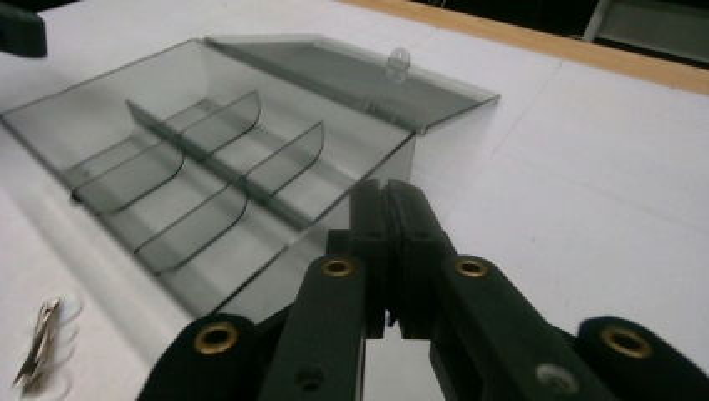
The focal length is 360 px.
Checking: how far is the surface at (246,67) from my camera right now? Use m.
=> Roughly 0.232 m.
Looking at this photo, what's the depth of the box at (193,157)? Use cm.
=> It's about 21.2 cm away.
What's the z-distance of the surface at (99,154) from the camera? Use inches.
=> 9.3 in.
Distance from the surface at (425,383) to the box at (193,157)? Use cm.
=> Approximately 17.1 cm.
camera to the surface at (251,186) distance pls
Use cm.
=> The camera is 18.7 cm from the surface at (251,186).
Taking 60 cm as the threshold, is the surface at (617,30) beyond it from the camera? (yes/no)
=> yes
